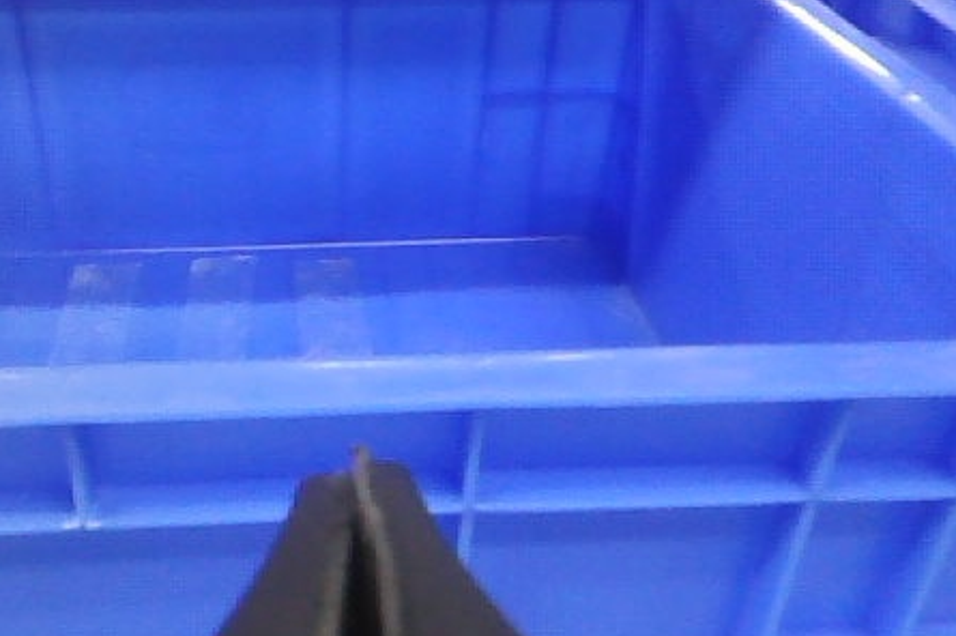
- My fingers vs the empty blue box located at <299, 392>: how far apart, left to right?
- Best guess: 8 millimeters left.
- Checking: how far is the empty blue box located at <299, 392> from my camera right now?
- Around 172 millimeters.
